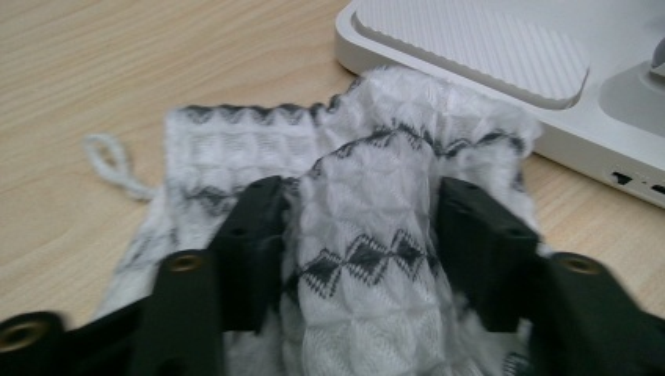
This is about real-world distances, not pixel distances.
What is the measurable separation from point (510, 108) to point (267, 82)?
9.7cm

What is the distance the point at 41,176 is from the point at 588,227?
0.646 feet

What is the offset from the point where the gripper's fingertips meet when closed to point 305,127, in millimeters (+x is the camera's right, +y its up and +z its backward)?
(-19, 28, -4)

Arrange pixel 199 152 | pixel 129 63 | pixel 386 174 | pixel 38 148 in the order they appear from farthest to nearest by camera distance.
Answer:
pixel 129 63 → pixel 38 148 → pixel 199 152 → pixel 386 174

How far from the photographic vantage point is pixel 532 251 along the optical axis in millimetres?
69

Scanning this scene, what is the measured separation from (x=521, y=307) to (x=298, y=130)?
8.2 cm

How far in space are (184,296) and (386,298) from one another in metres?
0.040

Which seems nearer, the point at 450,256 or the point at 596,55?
the point at 450,256

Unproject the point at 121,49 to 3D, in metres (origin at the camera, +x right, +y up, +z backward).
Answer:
(-0.101, 0.066, -0.161)

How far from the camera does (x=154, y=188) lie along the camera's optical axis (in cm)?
11.6

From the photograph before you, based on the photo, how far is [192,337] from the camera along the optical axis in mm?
49

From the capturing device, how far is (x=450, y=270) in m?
0.087

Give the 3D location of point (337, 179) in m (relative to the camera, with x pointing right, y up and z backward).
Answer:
(0.001, 0.002, -0.086)

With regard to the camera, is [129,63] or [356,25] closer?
[356,25]

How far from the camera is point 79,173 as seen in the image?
12.8cm

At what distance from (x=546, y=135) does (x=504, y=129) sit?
35 millimetres

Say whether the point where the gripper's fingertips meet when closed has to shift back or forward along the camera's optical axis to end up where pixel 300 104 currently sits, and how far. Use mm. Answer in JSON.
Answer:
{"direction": "forward", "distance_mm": 28}

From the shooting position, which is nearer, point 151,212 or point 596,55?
point 151,212

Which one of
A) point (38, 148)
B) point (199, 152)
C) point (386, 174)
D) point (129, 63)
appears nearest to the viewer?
point (386, 174)

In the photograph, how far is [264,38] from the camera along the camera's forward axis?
162 mm

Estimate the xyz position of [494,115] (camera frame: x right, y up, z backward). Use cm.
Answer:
(4.6, 2.1, -9.7)

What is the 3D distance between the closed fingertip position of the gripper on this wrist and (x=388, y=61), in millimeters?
60

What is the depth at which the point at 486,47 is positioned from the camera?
131 millimetres

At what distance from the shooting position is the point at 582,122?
11.6 cm

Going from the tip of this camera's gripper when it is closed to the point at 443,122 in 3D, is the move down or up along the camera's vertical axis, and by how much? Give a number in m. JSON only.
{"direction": "up", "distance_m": 0.026}

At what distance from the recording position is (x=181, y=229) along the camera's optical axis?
96 mm
